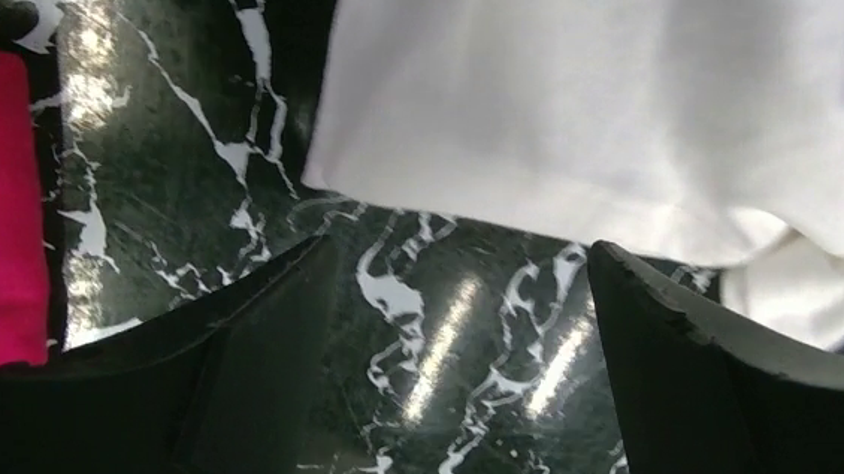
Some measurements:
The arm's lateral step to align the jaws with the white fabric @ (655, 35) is 48 mm right.
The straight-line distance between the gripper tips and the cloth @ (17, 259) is 103 mm.
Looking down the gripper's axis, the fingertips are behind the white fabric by 42 mm.
